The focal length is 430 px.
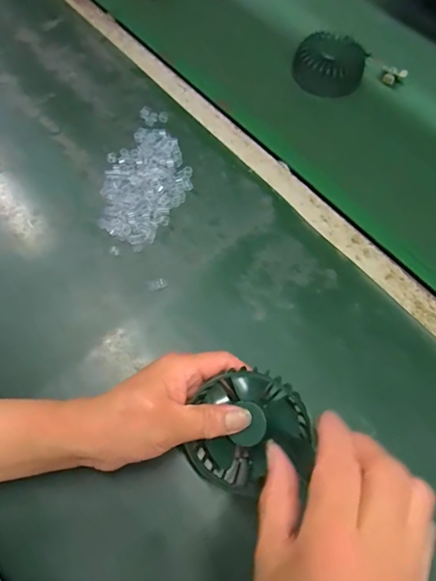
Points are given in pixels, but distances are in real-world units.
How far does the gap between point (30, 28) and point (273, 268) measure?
450 millimetres

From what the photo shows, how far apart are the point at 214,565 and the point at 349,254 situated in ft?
0.996

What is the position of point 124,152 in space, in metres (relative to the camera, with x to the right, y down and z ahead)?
(-0.103, -0.151, 0.466)

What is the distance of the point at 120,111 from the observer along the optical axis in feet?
1.603

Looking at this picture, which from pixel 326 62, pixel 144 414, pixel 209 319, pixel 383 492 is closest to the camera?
pixel 383 492

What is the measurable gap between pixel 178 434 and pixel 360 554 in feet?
0.446

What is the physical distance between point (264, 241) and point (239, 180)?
0.077 meters

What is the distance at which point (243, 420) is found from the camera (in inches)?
11.81

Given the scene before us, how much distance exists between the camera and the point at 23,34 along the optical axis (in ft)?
1.775

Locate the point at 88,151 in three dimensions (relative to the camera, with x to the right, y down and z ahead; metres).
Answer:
(-0.143, -0.154, 0.469)

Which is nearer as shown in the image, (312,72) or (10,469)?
(10,469)

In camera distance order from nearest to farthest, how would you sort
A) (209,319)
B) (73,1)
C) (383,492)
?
(383,492) → (209,319) → (73,1)

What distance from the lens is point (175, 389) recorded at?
0.304m

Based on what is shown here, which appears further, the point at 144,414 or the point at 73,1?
the point at 73,1

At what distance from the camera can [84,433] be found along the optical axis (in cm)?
28.3

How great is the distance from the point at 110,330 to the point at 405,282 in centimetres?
29.3

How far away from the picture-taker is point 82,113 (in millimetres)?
494

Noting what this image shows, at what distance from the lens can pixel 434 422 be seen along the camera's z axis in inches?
14.32

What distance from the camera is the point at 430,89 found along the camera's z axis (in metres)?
0.545

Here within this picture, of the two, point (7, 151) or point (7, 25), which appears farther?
point (7, 25)

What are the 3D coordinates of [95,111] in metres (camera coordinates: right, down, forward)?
(-0.143, -0.209, 0.494)

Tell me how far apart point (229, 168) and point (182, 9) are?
301mm

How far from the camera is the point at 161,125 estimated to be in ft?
1.595
